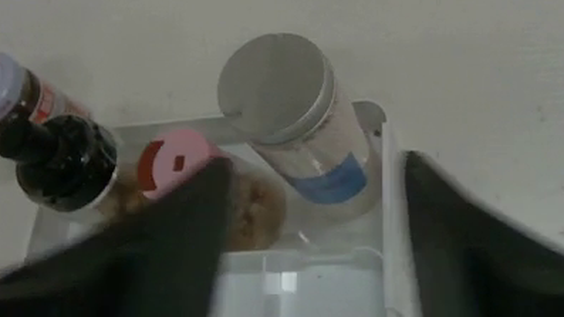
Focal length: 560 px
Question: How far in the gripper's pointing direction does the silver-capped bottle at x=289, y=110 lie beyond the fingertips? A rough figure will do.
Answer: About 0.08 m.

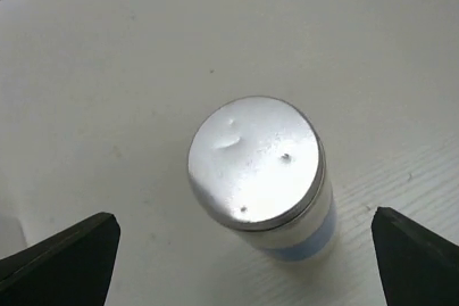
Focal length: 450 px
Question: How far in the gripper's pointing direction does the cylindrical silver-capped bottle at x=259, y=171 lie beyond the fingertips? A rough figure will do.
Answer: About 0.03 m.

